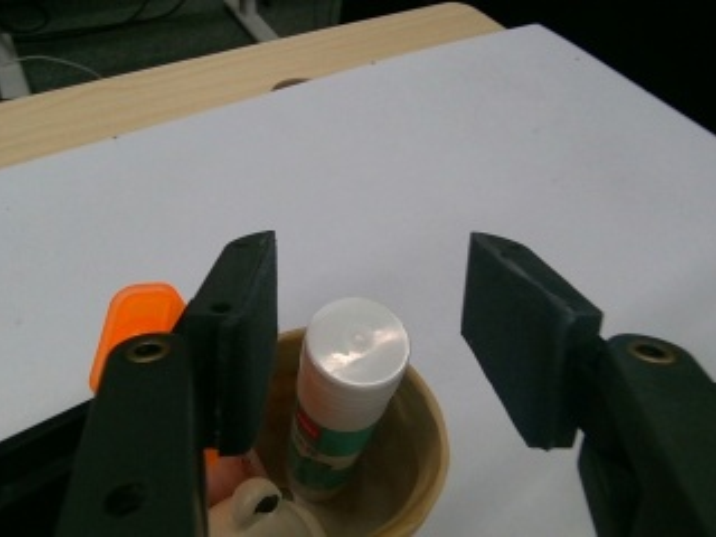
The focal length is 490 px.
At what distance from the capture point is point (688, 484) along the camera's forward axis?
51mm

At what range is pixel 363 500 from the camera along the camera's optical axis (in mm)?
168

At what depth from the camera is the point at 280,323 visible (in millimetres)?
236

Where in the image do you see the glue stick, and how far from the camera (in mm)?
(347, 392), 112 mm

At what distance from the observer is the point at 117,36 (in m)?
1.465

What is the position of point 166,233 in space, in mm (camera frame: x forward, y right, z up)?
(259, -104, 19)

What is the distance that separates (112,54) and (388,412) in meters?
1.602

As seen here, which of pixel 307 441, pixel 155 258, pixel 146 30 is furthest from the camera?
pixel 146 30

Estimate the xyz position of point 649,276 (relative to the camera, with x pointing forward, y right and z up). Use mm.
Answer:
(285, 168, -5)

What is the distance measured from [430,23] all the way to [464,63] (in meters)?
0.107

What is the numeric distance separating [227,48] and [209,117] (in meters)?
1.355

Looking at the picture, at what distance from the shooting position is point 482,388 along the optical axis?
9.01 inches

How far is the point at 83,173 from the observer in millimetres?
278

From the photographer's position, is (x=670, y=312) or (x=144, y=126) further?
(x=144, y=126)

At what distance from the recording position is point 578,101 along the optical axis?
38.7cm

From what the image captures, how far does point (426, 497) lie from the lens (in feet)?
0.412

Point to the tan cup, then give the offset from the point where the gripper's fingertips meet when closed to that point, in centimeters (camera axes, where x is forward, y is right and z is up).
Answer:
(419, 448), offset (3.0, 1.3, -4.6)

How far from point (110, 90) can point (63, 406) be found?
25.9cm

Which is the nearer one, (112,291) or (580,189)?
(112,291)
